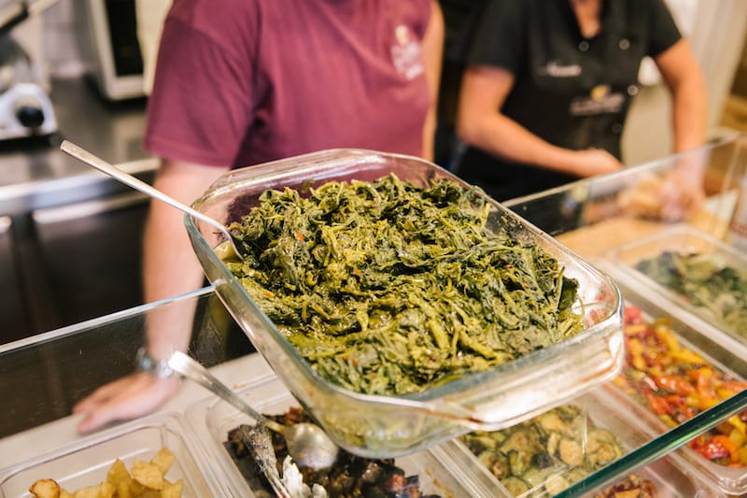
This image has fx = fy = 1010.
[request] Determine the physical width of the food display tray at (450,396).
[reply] 0.205 meters
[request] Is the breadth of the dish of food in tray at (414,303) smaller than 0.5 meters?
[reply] yes
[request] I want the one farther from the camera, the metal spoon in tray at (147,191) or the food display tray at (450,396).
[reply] the metal spoon in tray
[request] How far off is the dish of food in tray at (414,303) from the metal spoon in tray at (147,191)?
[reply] 0.227 meters
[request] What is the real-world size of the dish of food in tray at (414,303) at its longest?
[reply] 0.349 meters
